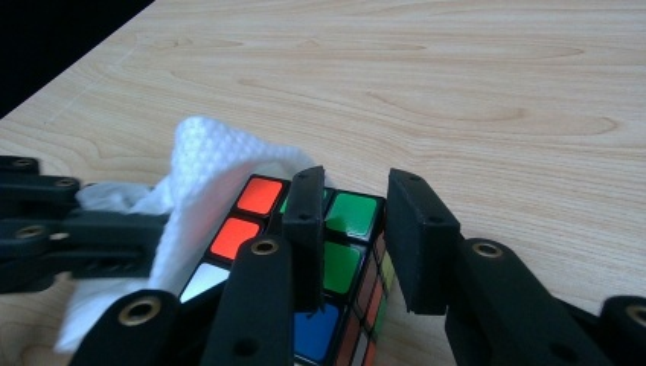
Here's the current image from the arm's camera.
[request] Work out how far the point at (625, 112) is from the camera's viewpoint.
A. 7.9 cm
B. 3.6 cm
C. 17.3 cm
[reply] C.
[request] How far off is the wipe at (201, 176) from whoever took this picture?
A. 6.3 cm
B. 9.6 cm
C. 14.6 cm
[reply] B.
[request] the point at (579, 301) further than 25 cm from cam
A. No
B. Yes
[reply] A.
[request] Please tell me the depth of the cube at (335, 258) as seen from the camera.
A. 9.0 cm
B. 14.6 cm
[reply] A.
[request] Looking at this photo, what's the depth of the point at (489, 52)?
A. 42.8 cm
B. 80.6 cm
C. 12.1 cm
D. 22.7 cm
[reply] D.
